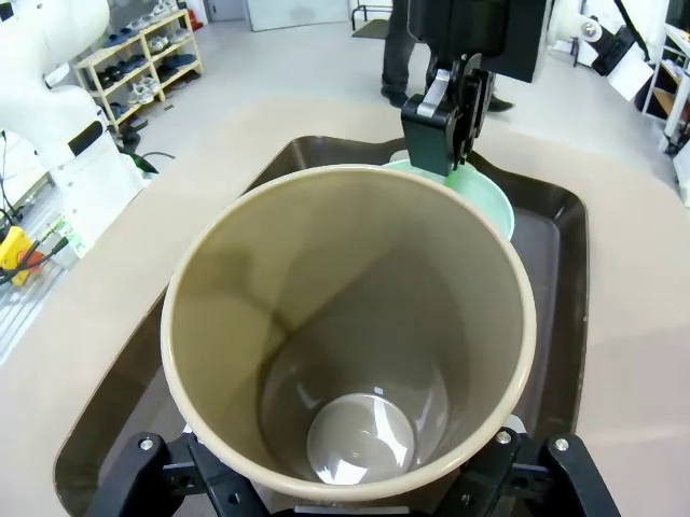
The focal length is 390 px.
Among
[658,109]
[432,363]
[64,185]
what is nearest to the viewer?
[432,363]

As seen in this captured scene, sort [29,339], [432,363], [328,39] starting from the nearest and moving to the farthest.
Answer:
[432,363], [29,339], [328,39]

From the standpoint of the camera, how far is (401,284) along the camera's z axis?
14.6cm

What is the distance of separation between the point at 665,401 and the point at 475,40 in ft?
0.91

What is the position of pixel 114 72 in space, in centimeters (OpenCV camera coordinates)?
(-161.8, -134.3, 210.8)

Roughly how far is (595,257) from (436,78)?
21.1 cm

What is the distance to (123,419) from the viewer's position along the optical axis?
0.745ft

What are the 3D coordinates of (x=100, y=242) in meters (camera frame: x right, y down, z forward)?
(-0.260, -0.026, 0.351)

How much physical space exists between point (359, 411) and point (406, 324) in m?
0.05

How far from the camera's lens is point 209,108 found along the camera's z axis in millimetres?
2341

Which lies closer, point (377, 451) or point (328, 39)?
point (377, 451)

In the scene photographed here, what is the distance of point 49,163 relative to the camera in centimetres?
40.9

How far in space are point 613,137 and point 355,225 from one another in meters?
2.47

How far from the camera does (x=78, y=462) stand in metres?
0.19

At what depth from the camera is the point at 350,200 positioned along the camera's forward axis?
12.7 cm

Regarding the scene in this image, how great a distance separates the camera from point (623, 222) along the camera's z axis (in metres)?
0.32

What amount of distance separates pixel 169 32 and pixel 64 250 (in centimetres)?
274.7

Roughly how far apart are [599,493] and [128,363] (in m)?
0.27

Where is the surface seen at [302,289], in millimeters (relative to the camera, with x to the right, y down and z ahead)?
(-18, 8, 147)

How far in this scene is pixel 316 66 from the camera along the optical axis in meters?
2.61

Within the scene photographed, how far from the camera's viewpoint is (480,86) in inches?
8.96

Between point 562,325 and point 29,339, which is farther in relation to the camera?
point 29,339

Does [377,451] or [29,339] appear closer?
[377,451]
